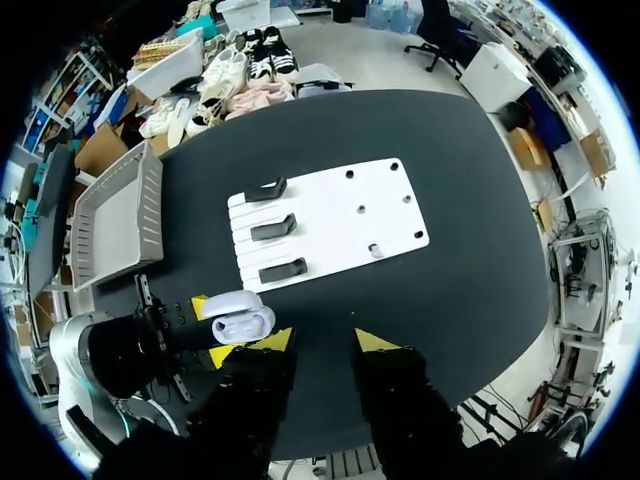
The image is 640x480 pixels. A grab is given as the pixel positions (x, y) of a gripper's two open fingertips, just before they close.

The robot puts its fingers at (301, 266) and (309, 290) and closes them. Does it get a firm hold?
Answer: No

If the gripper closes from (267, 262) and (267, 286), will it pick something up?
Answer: Yes

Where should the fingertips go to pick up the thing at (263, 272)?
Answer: [[281, 257], [288, 285]]

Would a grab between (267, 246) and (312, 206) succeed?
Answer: No

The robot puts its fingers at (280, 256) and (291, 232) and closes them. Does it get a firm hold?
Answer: No

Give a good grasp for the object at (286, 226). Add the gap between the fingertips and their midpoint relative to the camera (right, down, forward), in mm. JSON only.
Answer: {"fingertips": [[273, 218], [279, 245]], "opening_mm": 42, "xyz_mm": [-70, -28, 302]}

